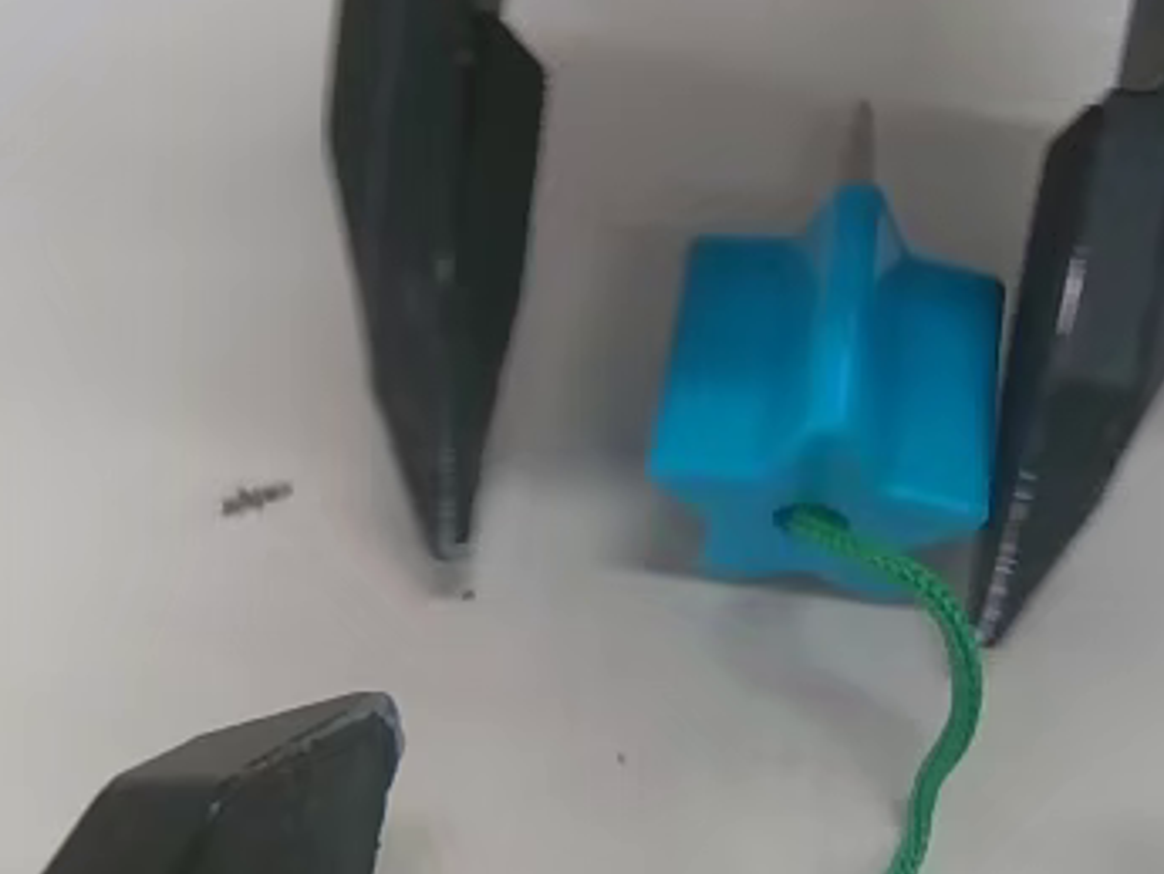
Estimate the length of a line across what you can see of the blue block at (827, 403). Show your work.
True size ≈ 3.7 cm
Opposite edges: (809, 571), (851, 188)
Size in pixels = √((851 - 809)² + (571 - 188)²) = 385 px
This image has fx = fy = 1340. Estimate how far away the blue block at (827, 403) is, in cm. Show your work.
Distance from the camera = focal length · true size / size in pixels = 1340 · 3.7 / 385 = 12.9 cm
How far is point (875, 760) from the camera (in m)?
0.130
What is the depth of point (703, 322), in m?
0.129
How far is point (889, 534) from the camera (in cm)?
12.6
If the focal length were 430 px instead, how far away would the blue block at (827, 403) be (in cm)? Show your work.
Distance from the camera = focal length · true size / size in pixels = 430 · 3.7 / 385 = 4.1 cm
